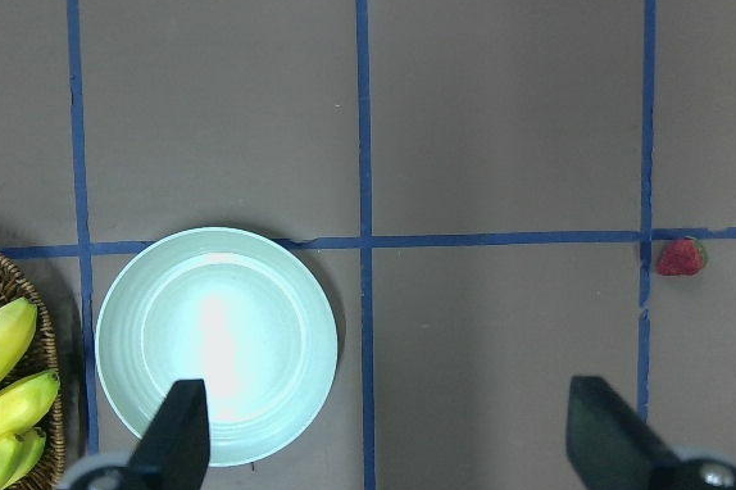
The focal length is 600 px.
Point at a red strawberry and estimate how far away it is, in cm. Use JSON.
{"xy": [685, 254], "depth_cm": 48.6}
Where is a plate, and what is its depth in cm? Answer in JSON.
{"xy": [214, 305], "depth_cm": 50.8}
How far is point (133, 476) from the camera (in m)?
0.105
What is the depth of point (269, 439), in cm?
50.5
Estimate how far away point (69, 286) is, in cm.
51.0
